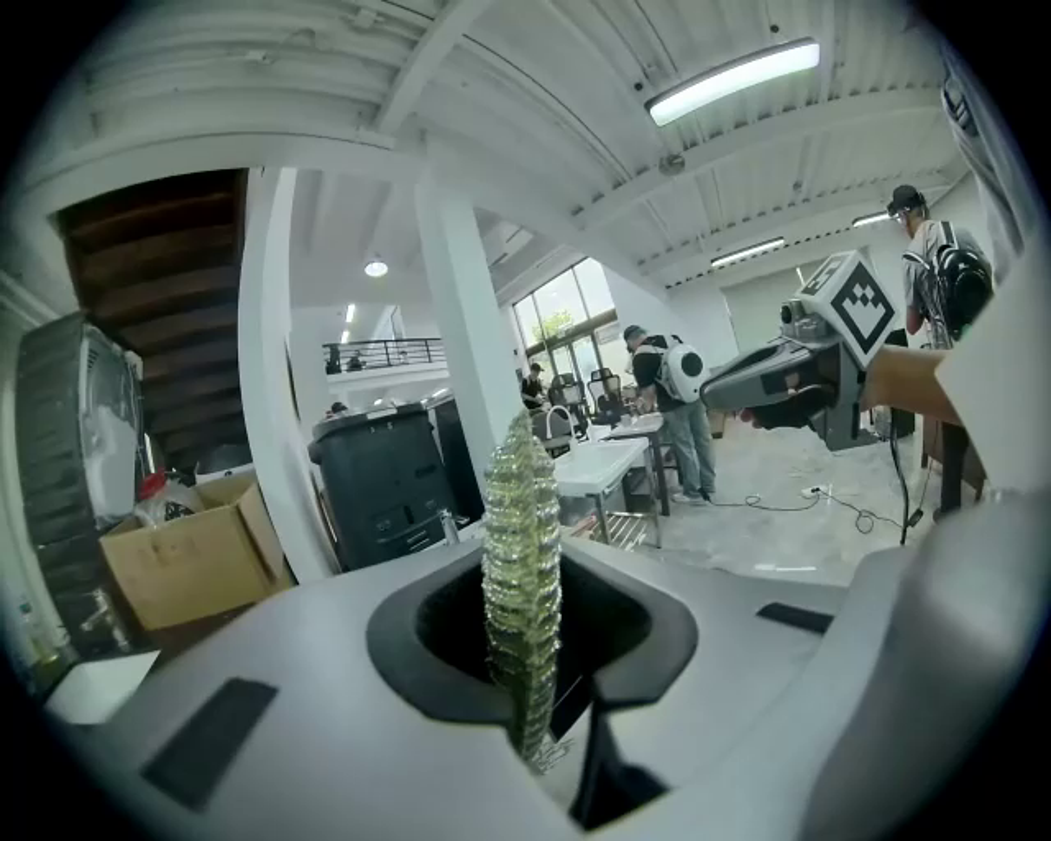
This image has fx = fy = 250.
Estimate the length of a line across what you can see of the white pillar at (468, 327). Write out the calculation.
True size ≈ 30.5 cm
Opposite edges: (443, 334), (503, 319)
Size in the image = √((503 − 443)² + (334 − 319)²) = 62 px
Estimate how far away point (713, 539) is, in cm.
143.0
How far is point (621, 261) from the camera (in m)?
3.130
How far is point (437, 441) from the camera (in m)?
1.644
